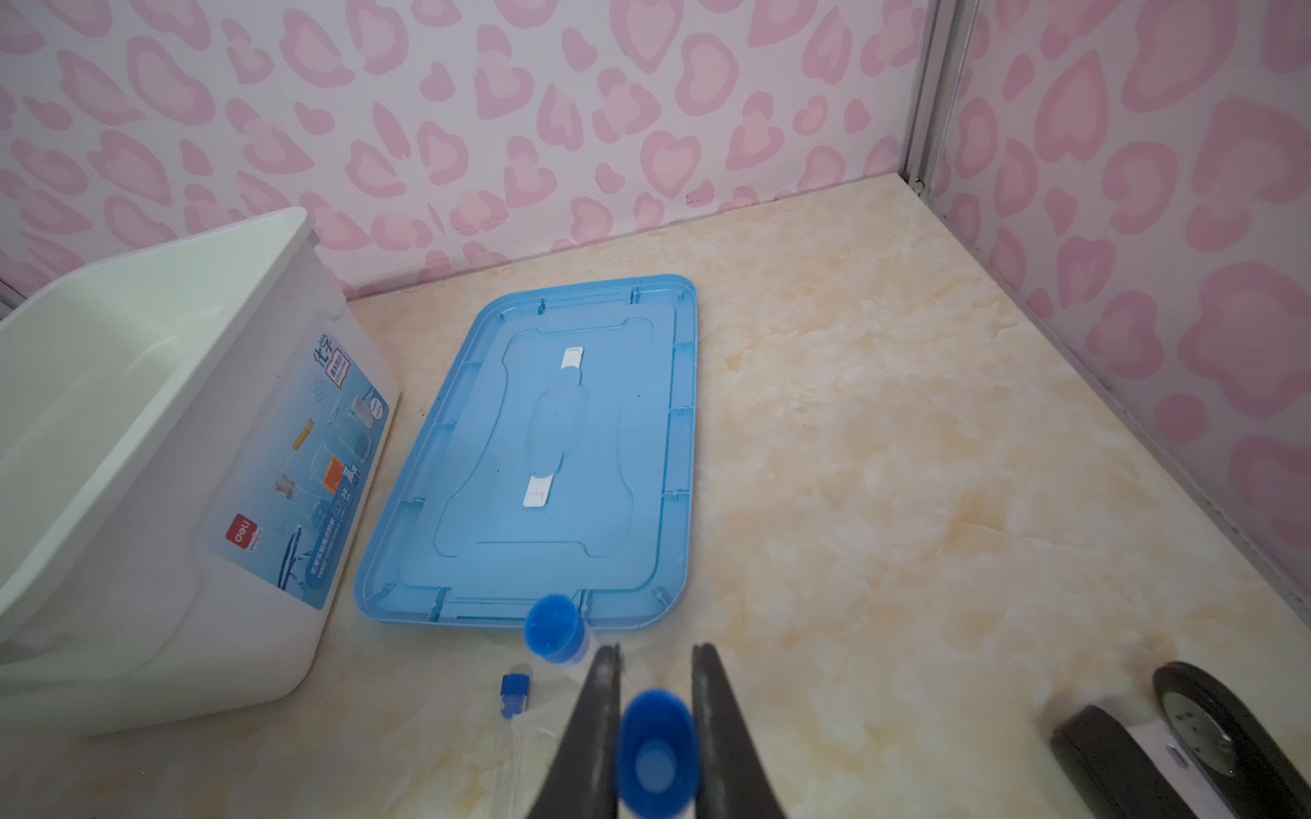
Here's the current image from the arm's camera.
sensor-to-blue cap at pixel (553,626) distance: 13.3 centimeters
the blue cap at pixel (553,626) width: 1.8 centimeters
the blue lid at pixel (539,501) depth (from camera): 35.2 centimeters
